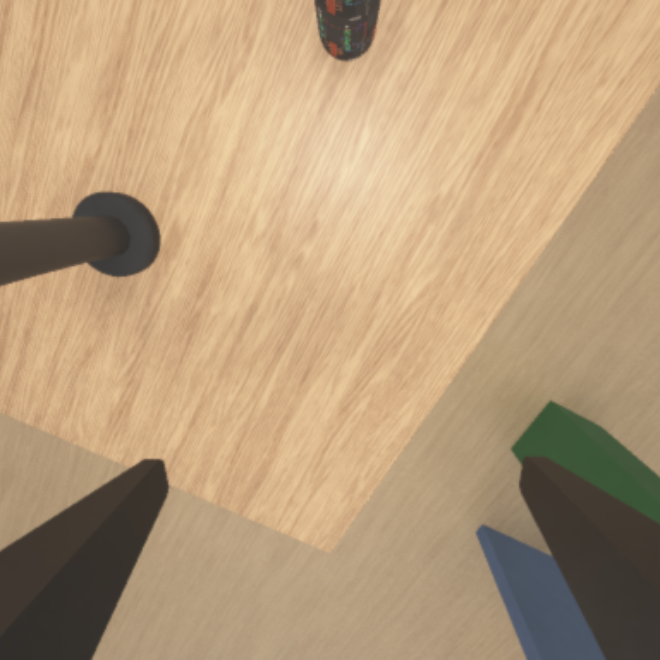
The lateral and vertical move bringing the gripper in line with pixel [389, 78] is 4.9 cm right and 17.6 cm up.
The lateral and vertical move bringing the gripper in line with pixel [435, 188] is 10.2 cm right and 7.6 cm up.
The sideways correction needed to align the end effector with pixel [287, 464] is 6.6 cm left.
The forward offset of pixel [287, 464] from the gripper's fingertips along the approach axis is 34.6 cm.
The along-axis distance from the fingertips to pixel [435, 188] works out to 34.6 cm.
